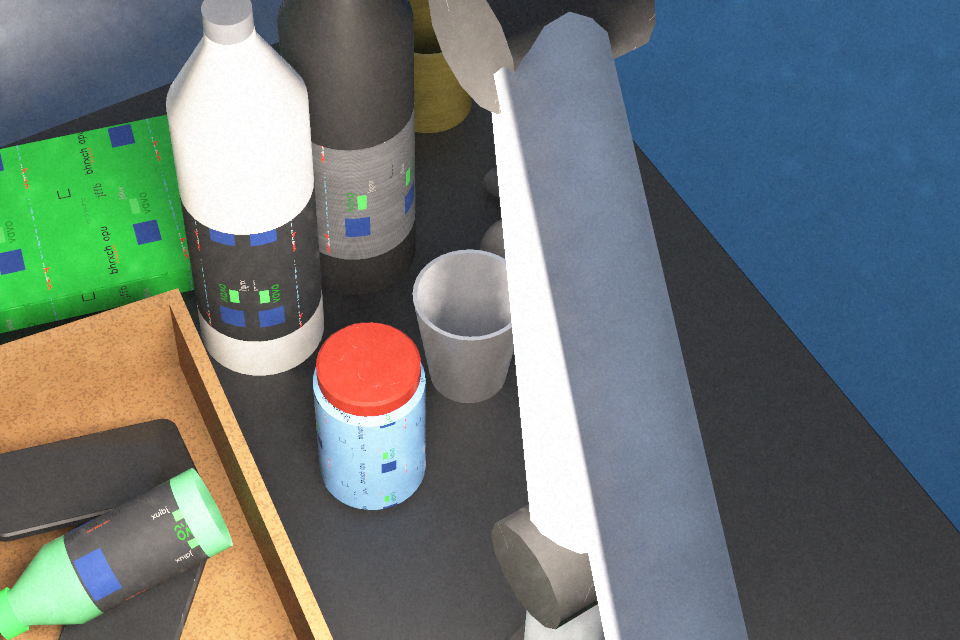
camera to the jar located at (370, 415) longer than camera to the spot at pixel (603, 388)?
yes

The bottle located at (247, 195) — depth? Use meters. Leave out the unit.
1.20

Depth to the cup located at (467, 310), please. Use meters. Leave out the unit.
1.35

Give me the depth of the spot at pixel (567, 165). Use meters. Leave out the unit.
0.75

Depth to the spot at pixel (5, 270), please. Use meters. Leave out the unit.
1.38

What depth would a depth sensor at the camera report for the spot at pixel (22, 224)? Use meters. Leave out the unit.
1.40

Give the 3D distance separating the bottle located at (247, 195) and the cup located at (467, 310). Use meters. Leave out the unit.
0.21

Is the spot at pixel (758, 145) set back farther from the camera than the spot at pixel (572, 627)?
yes

